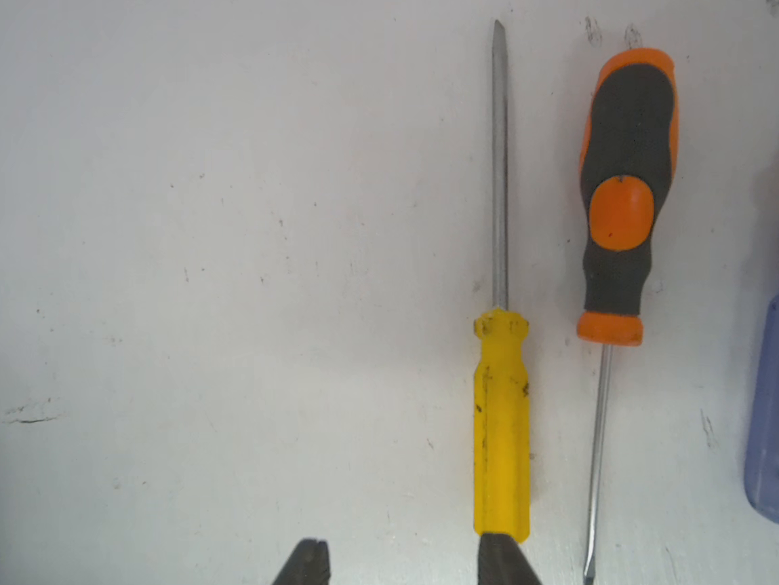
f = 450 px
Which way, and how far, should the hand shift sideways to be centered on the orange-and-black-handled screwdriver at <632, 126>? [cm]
right by 6.8 cm
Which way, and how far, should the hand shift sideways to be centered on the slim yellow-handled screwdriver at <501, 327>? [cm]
right by 3.6 cm
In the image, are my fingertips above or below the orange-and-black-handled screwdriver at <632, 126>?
below
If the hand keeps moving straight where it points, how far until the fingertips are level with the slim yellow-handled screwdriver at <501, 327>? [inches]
2.6 in
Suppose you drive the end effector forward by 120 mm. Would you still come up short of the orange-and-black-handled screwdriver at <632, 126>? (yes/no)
no
